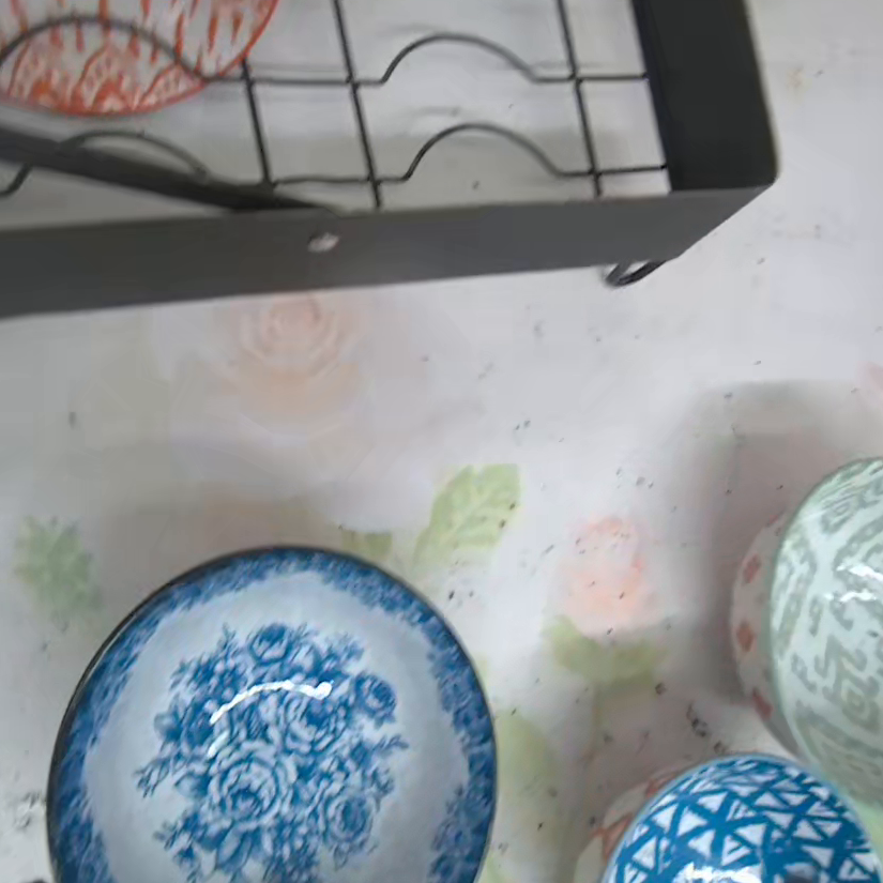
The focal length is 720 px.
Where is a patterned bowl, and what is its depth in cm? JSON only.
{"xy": [269, 796], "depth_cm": 23.4}
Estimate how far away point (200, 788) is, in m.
0.227
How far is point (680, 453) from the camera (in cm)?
30.5
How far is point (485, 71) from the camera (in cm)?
27.3
